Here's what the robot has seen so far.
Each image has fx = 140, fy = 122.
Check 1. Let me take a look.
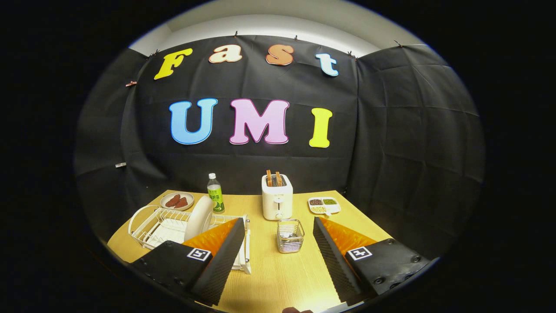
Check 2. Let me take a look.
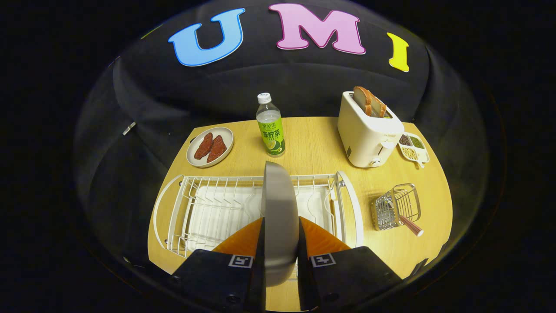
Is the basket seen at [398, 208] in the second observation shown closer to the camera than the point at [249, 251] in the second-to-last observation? Yes.
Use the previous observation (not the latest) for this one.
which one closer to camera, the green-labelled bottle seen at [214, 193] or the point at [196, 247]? The point at [196, 247].
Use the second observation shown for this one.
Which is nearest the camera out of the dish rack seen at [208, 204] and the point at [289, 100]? The dish rack seen at [208, 204].
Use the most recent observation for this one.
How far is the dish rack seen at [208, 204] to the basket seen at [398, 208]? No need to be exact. Roughly 0.44 m.
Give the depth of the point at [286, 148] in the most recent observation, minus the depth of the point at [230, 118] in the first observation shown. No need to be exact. -0.30 m.
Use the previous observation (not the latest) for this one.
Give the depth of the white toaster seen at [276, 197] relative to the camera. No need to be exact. Roughly 0.52 m.
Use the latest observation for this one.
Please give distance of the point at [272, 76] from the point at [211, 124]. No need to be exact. Roughly 0.41 m.
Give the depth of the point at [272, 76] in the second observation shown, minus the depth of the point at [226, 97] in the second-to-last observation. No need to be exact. -0.27 m.
